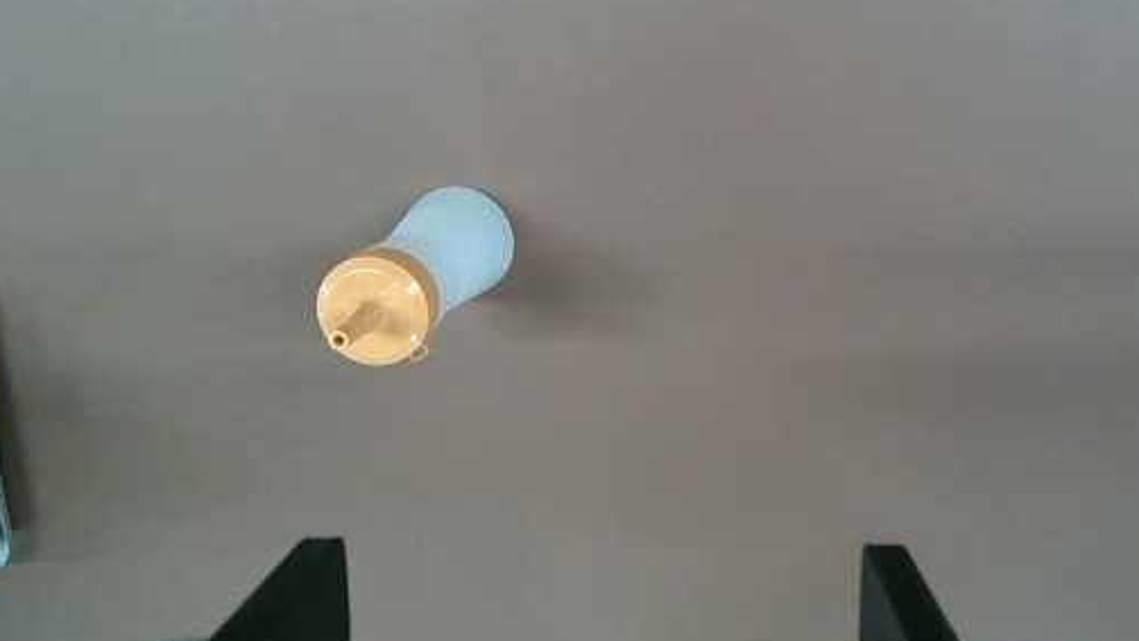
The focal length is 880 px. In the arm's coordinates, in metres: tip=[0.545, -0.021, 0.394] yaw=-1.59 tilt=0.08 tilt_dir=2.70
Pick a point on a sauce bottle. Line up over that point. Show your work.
Sauce bottle: pixel (426, 281)
Going straight down, the gripper lands at: (666, 219)
Gap right in the picture ≈ -0.109 m
Gap up in the picture ≈ -0.006 m
Picture right, in the arm's axes = (cos(yaw), sin(yaw)) = (cos(-1.59), sin(-1.59)) = (-0.019, -1.000)
Picture up, in the arm's axes = (-sin(yaw), cos(yaw)) = (1.000, -0.019)
Move = gap right × picture right + gap up × picture up = -0.109 × (-0.019, -1.000) + (-0.006) × (1.000, -0.019) = (-0.004, 0.109) m
Goal = tip + move = (0.545, -0.021) + (-0.004, 0.109) = (0.541, 0.088) m
Length of the move = √((-0.004)² + 0.109²) = 0.109 m
Lined up to begin with (within 0.02 m)? 0.109 ≥ 0.02, so no
